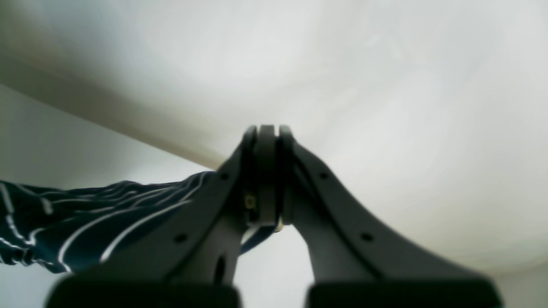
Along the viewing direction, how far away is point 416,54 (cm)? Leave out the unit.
35
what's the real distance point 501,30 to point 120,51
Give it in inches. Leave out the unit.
25
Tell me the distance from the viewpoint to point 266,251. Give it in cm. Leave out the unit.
57
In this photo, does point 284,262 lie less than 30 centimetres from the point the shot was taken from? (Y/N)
N
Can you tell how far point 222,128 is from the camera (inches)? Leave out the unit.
22
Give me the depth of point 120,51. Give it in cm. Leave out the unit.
46
